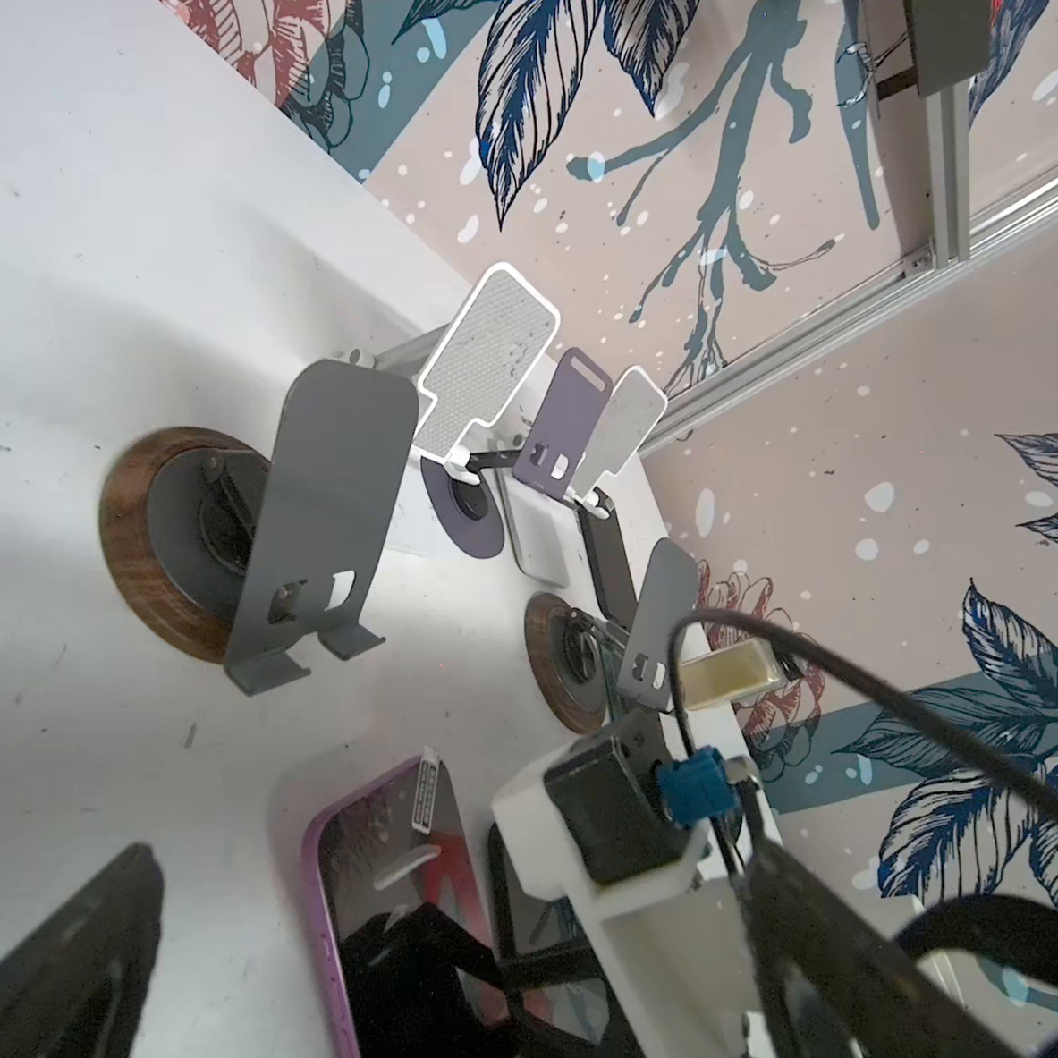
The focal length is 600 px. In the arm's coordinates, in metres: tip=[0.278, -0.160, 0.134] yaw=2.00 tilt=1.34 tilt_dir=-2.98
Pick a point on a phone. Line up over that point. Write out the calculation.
Phone: at (389, 874)
Going straight down, the gripper lands at: (84, 964)
Gap right in the picture ≈ 0.088 m
Gap up in the picture ≈ 0.033 m
Picture right, in the arm's axes = (cos(yaw), sin(yaw)) = (cos(2.00), sin(2.00)) = (-0.416, 0.909)
Picture up, in the arm's axes = (-sin(yaw), cos(yaw)) = (-0.909, -0.416)
Move = gap right × picture right + gap up × picture up = 0.088 × (-0.416, 0.909) + 0.033 × (-0.909, -0.416) = (-0.067, 0.066) m
Target = tip + move = (0.278, -0.160) + (-0.067, 0.066) = (0.211, -0.094) m
Distance to move = √((-0.067)² + 0.066²) = 0.094 m
Lined up before moving (within 0.02 m)? 0.094 ≥ 0.02, so no
